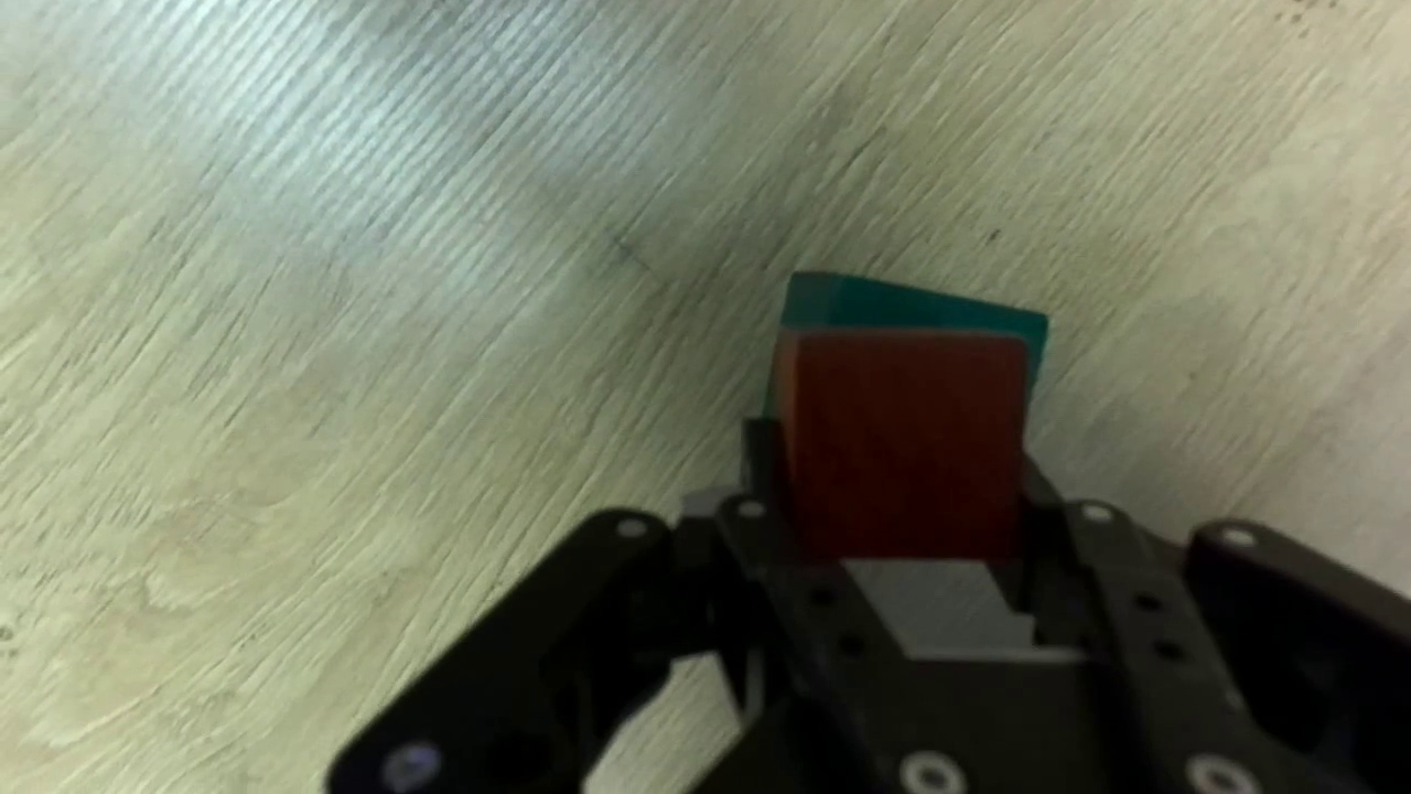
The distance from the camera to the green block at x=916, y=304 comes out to 19.4 cm.
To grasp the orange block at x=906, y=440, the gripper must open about 4.1 cm.
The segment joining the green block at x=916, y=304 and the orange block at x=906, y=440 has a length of 6.2 cm.
